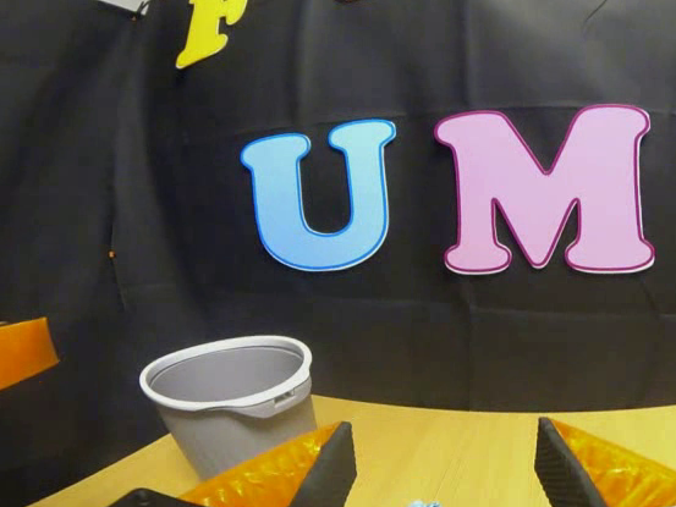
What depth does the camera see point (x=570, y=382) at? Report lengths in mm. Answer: ~524 mm
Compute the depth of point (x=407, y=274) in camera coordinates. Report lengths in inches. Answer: ~24.1 in
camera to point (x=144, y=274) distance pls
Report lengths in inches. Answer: ~31.0 in
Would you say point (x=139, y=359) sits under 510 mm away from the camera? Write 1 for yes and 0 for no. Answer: 0
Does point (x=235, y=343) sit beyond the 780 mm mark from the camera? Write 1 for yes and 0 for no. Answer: 0
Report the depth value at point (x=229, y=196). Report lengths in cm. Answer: ~74.2 cm
